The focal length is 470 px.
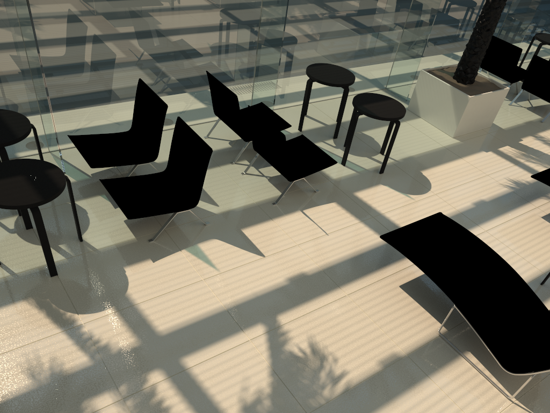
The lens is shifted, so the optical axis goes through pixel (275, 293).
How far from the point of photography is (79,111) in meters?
5.42

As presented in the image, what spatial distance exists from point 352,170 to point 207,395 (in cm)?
387

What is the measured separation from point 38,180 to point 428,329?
3.67 m

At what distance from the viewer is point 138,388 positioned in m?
3.57

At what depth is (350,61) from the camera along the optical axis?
7331mm

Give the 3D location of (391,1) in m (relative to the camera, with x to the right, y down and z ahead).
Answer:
(1.74, -4.37, 7.02)

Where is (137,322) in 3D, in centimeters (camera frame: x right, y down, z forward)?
(-118, 24, 400)

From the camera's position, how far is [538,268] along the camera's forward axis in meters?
5.28

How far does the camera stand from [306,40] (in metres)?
6.59

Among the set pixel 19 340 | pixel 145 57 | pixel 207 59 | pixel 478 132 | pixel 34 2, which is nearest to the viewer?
pixel 19 340

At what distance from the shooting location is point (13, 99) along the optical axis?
194 inches

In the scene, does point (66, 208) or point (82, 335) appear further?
point (66, 208)

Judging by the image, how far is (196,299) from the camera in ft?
14.0

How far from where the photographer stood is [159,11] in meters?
5.20

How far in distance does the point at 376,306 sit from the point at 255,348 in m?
1.32

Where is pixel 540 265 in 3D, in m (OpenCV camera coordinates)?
(3.02, -0.32, 5.33)

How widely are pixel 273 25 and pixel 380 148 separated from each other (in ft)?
7.10

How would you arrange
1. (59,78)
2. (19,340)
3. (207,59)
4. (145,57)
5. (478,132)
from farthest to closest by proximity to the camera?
(478,132)
(207,59)
(145,57)
(59,78)
(19,340)

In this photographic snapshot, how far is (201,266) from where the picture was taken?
4569 mm

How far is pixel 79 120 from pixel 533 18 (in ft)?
26.9

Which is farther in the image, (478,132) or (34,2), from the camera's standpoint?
(478,132)

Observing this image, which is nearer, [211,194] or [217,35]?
[211,194]

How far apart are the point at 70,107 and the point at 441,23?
6.29 meters
